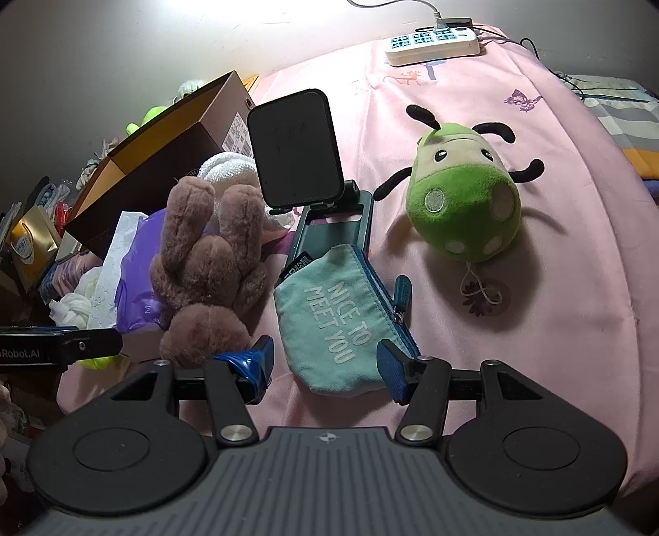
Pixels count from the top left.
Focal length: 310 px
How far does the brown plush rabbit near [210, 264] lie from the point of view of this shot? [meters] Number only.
0.217
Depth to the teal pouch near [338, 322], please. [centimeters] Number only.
20.6
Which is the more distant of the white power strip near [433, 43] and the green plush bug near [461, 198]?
white power strip
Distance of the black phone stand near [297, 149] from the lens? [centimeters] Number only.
21.4
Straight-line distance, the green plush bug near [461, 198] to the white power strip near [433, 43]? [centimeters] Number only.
41.9
